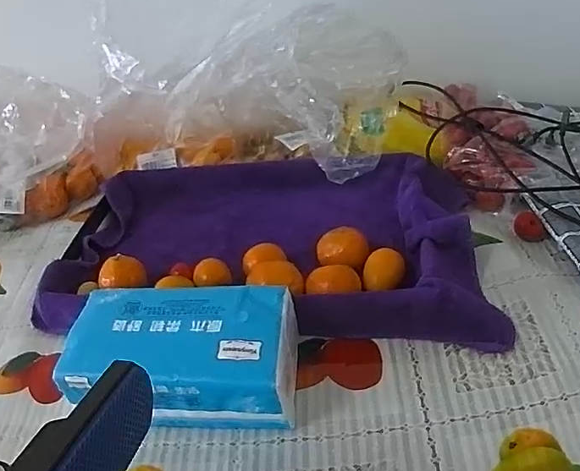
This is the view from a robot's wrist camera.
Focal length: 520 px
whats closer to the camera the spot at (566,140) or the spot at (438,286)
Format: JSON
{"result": "spot at (438,286)"}
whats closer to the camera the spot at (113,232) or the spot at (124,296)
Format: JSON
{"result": "spot at (124,296)"}
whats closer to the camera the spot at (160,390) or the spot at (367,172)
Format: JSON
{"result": "spot at (160,390)"}
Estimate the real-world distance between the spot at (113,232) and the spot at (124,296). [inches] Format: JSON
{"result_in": 6.9}
